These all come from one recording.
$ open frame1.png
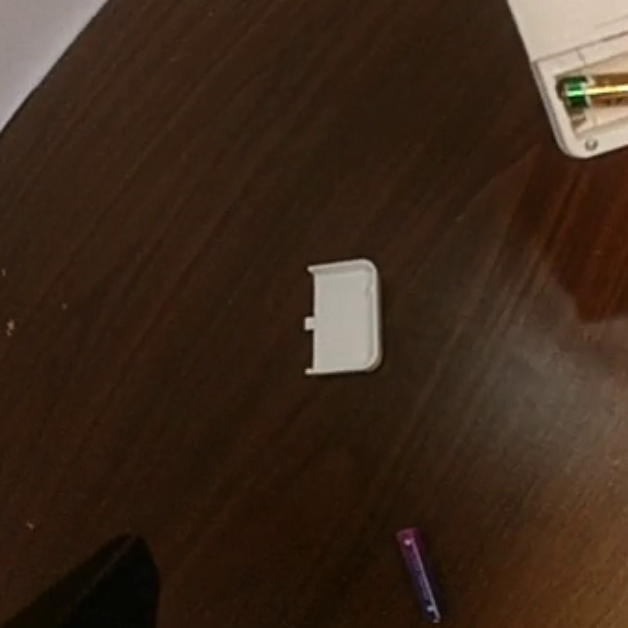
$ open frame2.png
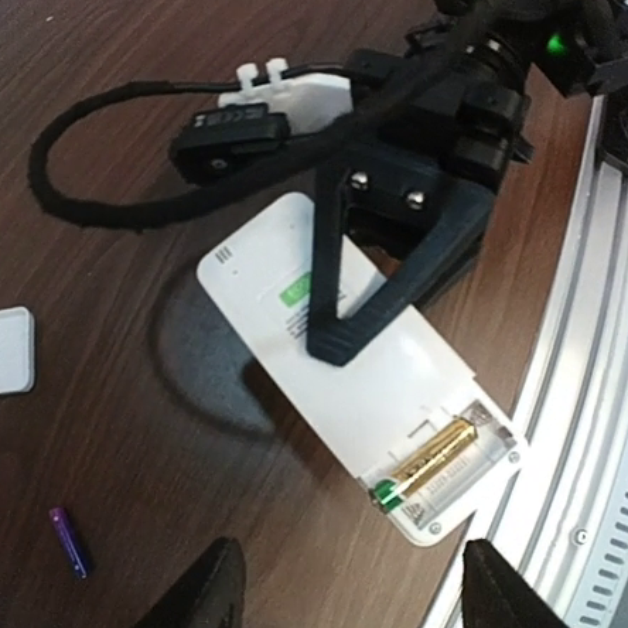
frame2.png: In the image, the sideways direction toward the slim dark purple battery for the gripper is left.
